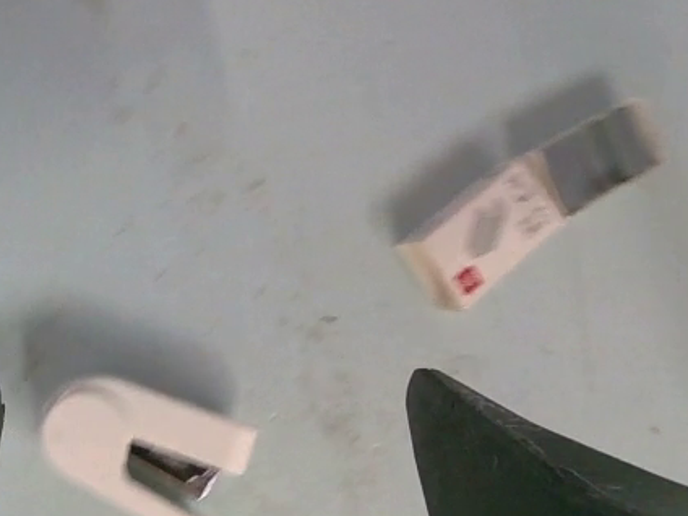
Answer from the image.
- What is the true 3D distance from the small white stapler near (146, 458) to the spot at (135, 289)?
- 2.2 inches
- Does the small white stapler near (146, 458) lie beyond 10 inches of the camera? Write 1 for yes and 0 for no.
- 0
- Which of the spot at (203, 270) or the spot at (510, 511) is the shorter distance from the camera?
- the spot at (510, 511)
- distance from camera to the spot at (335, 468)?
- 9.9 inches
